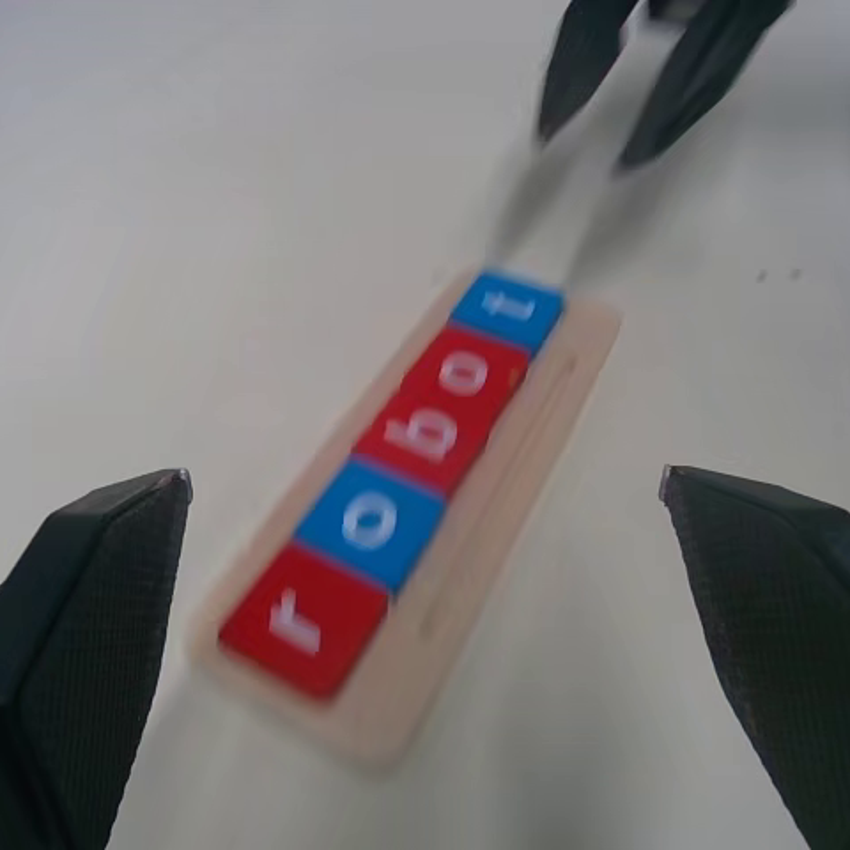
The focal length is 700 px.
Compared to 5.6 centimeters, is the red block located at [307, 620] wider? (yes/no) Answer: no
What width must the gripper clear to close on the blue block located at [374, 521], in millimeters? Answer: 30 millimeters wide.
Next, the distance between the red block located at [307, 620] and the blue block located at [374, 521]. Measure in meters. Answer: Roughly 0.032 meters.
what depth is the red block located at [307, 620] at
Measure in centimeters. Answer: Maybe 16.5 centimeters.
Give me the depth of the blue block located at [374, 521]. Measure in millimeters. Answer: I'd estimate 182 millimeters.
